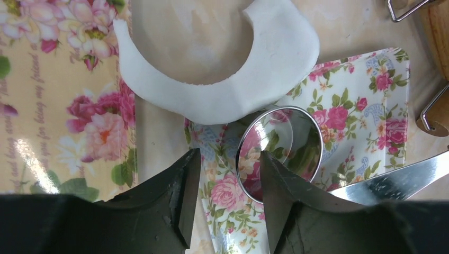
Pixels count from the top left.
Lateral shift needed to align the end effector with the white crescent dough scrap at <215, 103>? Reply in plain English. Measured sideways from the fingers, the position of the white crescent dough scrap at <215, 103> is 0.3 in left.
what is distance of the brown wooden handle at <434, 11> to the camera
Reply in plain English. The camera depth at the brown wooden handle at <434, 11> is 7.7 in.
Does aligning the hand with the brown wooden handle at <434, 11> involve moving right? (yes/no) Yes
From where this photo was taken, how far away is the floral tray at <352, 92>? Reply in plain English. The camera depth at the floral tray at <352, 92> is 8.3 in.
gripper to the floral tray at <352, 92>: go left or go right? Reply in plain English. To line up with the floral tray at <352, 92>, the gripper must shift right.
